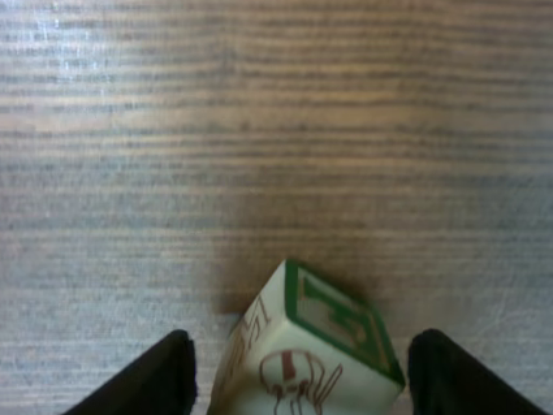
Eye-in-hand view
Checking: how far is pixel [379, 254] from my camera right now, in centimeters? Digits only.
10.5
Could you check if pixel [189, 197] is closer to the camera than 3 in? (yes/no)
no
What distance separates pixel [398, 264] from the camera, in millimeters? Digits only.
106
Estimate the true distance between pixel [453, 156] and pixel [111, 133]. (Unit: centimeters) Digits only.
8.1
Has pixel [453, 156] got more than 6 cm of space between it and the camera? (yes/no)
yes
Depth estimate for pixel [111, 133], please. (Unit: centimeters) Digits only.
10.1
